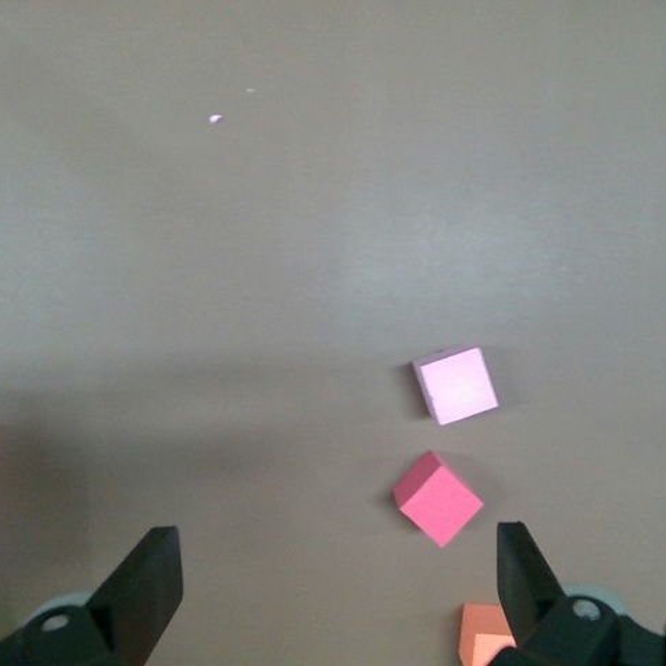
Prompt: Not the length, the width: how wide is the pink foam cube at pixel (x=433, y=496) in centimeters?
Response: about 7.7 cm

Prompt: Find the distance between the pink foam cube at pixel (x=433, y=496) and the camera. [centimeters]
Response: about 51.8 cm

